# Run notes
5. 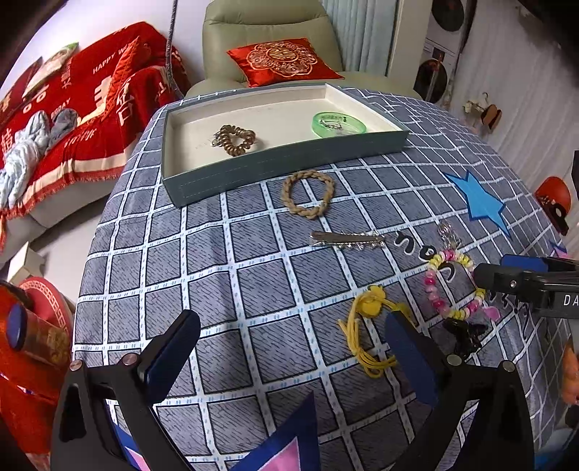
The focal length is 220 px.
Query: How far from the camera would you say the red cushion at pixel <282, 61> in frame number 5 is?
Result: 69.3 centimeters
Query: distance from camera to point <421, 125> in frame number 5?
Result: 33.1 centimeters
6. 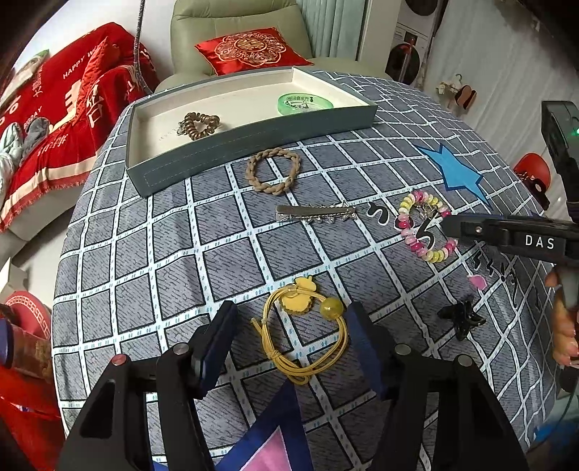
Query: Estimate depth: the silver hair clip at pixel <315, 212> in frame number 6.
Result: 15.8 centimeters
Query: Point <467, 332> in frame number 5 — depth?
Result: 11.6 centimeters
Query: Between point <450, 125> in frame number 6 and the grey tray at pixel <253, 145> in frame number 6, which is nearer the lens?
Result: The grey tray at pixel <253, 145> in frame number 6
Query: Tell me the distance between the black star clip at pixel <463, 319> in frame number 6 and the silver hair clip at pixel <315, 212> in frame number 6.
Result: 13.1 centimeters
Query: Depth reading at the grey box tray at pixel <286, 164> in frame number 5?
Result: 20.5 centimeters
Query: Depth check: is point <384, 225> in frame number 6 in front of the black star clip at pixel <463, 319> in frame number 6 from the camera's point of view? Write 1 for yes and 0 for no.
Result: 0
